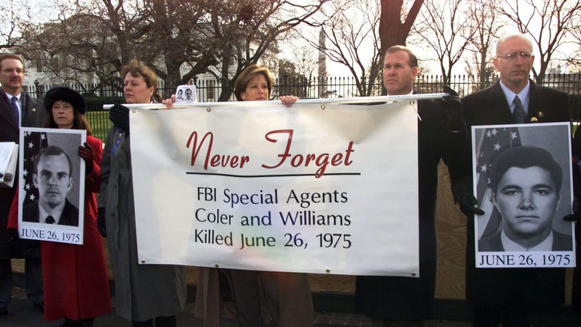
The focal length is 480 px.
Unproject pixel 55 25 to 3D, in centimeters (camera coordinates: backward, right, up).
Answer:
(-1329, -653, 384)

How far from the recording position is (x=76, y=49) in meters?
13.6

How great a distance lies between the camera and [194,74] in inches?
672

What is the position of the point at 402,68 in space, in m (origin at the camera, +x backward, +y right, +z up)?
(-2.79, 0.65, 0.55)

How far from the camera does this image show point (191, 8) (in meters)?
12.6

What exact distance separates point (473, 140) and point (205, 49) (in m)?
11.9

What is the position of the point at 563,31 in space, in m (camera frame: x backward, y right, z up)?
(-26.48, 15.10, 7.32)

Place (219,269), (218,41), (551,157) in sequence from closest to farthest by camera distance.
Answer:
(551,157)
(219,269)
(218,41)

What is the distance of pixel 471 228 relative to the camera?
2824 millimetres

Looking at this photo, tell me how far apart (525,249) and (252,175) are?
62.6 inches

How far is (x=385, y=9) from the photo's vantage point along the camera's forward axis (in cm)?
1205

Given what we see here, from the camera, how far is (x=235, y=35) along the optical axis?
42.8 feet

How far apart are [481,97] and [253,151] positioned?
1.37m

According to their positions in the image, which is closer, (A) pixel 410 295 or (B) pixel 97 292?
(A) pixel 410 295

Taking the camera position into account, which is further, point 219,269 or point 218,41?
point 218,41

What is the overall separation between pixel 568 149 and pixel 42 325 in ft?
13.5

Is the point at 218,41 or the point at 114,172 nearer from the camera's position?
the point at 114,172

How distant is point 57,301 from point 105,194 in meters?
1.04

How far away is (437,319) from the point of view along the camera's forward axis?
13.2 ft

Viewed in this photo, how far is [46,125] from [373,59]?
97.1 ft

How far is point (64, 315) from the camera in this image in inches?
139

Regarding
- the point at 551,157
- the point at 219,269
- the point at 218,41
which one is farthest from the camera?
the point at 218,41

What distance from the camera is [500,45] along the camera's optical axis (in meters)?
2.75
